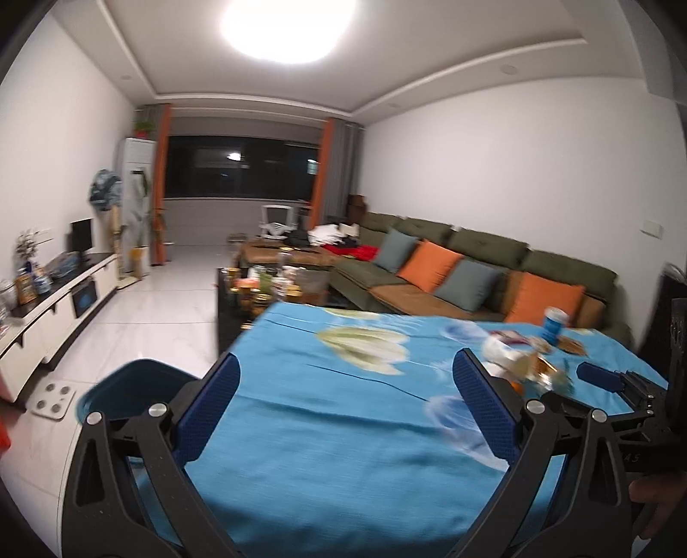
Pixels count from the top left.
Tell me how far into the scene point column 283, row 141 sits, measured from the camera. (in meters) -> 4.307
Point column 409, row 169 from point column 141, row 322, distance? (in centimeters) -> 326.5
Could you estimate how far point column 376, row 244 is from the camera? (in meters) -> 3.002
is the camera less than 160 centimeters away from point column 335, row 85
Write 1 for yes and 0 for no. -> 0
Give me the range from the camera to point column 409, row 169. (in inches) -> 118.0
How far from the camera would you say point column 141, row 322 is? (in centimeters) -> 162.8
